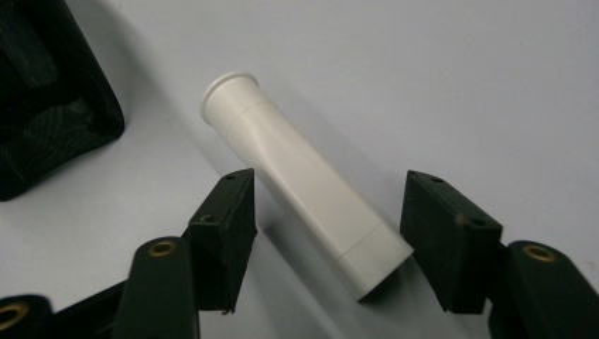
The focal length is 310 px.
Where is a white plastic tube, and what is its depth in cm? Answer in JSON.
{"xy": [366, 250], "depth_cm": 8.7}
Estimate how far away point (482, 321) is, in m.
0.095
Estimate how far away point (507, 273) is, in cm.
6.1
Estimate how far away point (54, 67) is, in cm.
10.2
